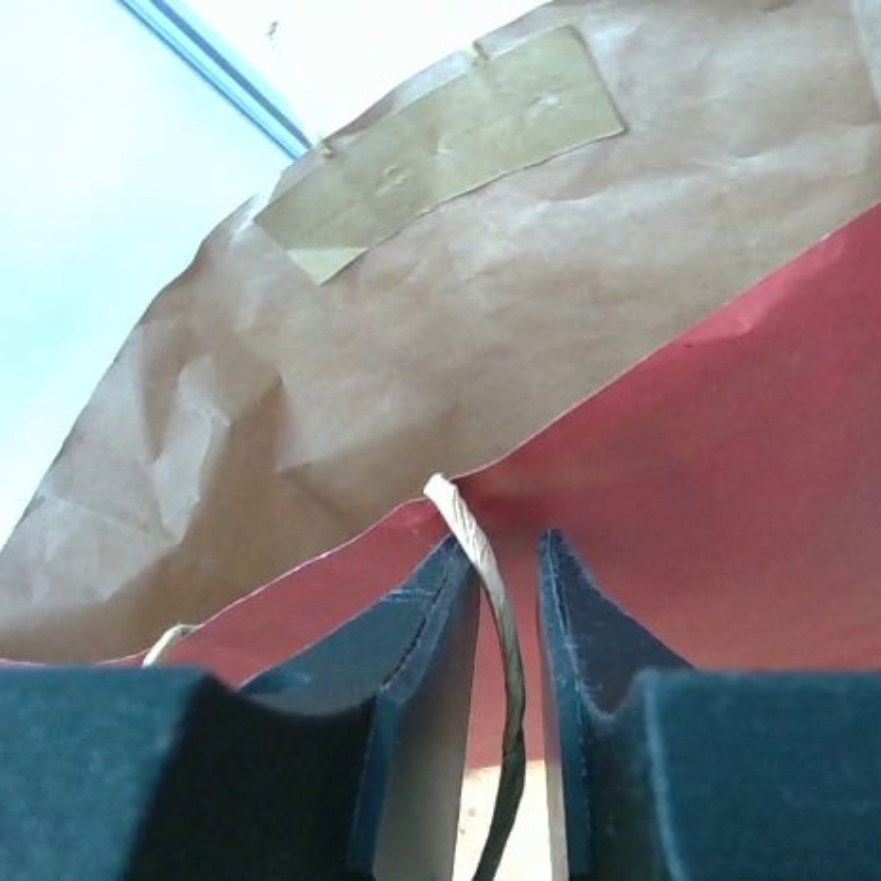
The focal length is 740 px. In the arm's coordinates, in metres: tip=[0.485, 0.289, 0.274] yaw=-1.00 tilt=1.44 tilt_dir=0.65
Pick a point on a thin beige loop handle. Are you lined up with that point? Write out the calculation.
Thin beige loop handle: pixel (441, 492)
Where the gripper would land if lowered straight down: (507, 545)
Offset right in the picture ≈ 0.001 m
Offset up in the picture ≈ 0.002 m
Picture right, in the arm's axes = (cos(yaw), sin(yaw)) = (cos(-1.00), sin(-1.00)) = (0.540, -0.841)
Picture up, in the arm's axes = (-sin(yaw), cos(yaw)) = (0.841, 0.540)
Move = offset right × picture right + offset up × picture up = 0.001 × (0.540, -0.841) + 0.002 × (0.841, 0.540) = (0.002, 0.000) m
Goal = tip + move = (0.485, 0.289) + (0.002, 0.000) = (0.487, 0.289) m
Distance to move = √(0.002² + 0.000²) = 0.002 m
Lined up (within 0.02 m)? 0.002 < 0.02, so yes
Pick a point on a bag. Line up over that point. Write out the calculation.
Bag: pixel (815, 471)
Where the gripper would land if lowered straight down: (507, 545)
Offset right in the picture ≈ 0.058 m
Offset up in the picture ≈ 0.014 m
Picture right, in the arm's axes = (cos(yaw), sin(yaw)) = (cos(-1.00), sin(-1.00)) = (0.540, -0.841)
Picture up, in the arm's axes = (-sin(yaw), cos(yaw)) = (0.841, 0.540)
Move = offset right × picture right + offset up × picture up = 0.058 × (0.540, -0.841) + 0.014 × (0.841, 0.540) = (0.043, -0.041) m
Goal = tip + move = (0.485, 0.289) + (0.043, -0.041) = (0.528, 0.248) m
Distance to move = √(0.043² + (-0.041)²) = 0.059 m
Lined up before the move (within 0.02 m)? 0.059 ≥ 0.02, so no
